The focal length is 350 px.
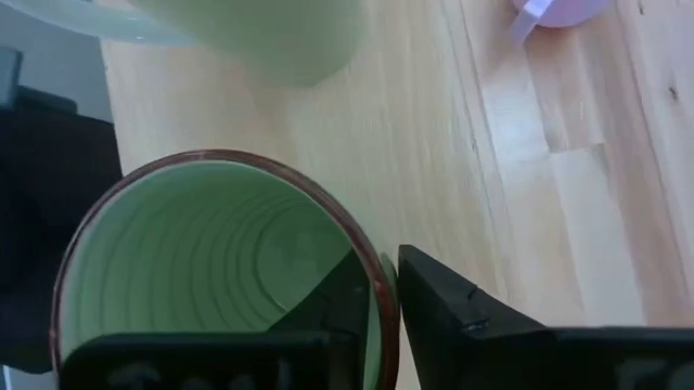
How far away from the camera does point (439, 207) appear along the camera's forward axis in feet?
0.58

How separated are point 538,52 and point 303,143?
24.4cm

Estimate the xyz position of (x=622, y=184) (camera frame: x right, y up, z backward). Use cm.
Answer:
(23.1, 1.0, -29.2)

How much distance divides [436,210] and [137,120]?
0.588ft

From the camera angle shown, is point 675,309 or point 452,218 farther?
point 675,309

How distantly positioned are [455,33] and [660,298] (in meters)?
0.28

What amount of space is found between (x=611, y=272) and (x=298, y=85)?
29.6cm

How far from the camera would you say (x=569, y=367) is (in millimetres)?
35

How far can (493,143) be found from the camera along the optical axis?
0.31 meters

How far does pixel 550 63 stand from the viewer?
30.3 cm

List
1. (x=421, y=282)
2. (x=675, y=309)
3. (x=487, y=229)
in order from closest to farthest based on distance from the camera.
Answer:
(x=421, y=282) < (x=487, y=229) < (x=675, y=309)

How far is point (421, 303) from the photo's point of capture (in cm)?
8.0

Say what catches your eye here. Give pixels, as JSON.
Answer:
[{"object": "green mug", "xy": [217, 270]}]

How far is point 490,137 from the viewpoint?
12.27 inches

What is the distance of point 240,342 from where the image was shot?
0.114 feet

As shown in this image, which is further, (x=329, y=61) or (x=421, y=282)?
(x=329, y=61)

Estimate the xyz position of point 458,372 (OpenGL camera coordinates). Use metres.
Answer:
(0.019, -0.030, -0.061)

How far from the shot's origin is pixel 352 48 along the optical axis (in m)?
0.18
